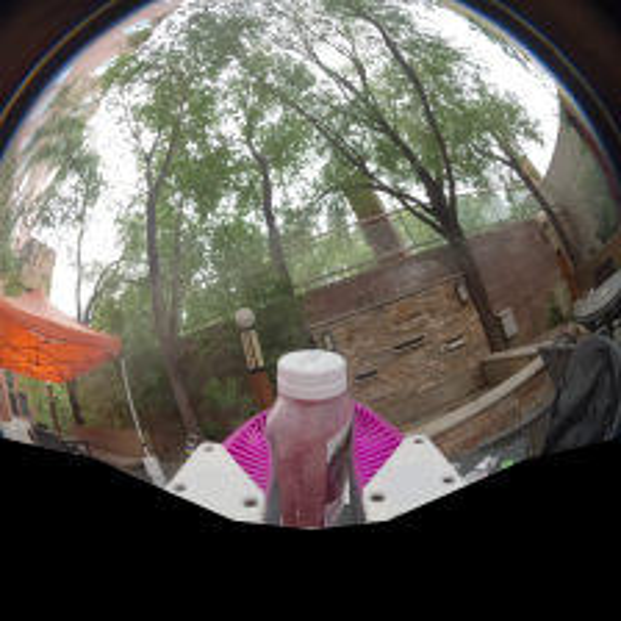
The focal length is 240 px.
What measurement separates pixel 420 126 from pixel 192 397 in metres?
6.097

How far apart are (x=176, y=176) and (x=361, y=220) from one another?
323.3 cm

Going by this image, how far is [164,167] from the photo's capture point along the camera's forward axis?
10.029ft

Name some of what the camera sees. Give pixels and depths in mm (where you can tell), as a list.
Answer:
- white cap (314, 372)
- brick building (417, 320): 3276 mm
- orange canopy (51, 339)

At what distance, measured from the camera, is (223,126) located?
3.079 metres

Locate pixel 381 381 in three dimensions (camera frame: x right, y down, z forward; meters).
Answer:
(0.961, 1.001, 3.174)

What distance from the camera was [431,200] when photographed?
346.8cm

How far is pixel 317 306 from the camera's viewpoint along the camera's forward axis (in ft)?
11.577

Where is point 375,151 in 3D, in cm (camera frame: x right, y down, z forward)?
(108.3, -269.2, 337.6)

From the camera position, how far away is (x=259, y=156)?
3.251 meters

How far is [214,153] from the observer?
10.348ft

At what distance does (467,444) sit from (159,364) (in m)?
4.048

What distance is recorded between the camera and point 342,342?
3.394 m

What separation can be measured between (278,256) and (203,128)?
2.879m

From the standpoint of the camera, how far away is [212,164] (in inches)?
125.37
